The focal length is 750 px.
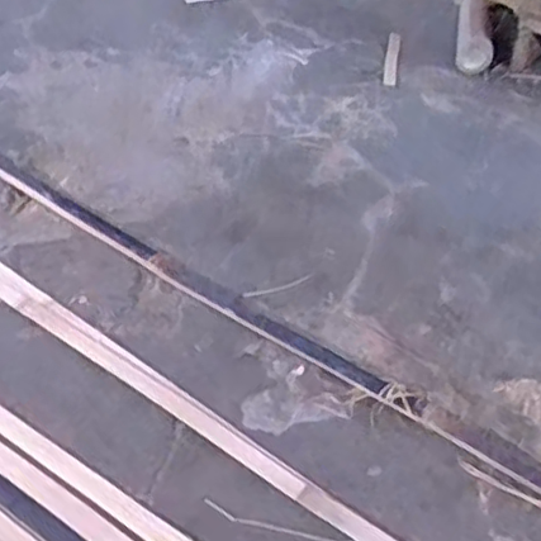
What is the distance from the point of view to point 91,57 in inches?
53.99

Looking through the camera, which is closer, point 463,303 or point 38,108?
point 463,303

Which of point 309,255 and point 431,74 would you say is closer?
point 309,255

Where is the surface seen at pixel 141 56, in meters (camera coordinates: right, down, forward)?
(-0.241, -0.399, 1.391)

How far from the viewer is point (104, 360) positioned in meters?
0.84

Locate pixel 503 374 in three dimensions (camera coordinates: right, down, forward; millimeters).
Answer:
(267, 119, 872)

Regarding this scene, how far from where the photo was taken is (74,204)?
104.1 cm

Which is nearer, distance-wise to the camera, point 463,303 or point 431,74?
point 463,303

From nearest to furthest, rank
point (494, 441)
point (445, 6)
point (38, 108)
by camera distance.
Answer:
point (494, 441), point (38, 108), point (445, 6)

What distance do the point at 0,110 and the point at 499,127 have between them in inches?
32.74

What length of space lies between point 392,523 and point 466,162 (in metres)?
0.67

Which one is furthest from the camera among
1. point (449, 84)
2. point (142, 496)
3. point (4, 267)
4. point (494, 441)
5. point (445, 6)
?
point (445, 6)

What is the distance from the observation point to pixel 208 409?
807 mm

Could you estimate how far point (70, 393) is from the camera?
2.624 ft

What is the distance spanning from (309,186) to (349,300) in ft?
0.89

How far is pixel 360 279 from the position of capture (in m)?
0.97

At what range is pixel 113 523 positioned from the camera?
0.70 metres

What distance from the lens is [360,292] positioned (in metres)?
0.95

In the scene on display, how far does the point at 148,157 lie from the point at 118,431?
0.52 metres

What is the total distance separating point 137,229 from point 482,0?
85.7cm

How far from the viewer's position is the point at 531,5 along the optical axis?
1.36 meters

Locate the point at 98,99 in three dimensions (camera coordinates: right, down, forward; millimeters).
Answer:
(-295, -293, 1277)

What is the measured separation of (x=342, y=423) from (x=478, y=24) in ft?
3.13
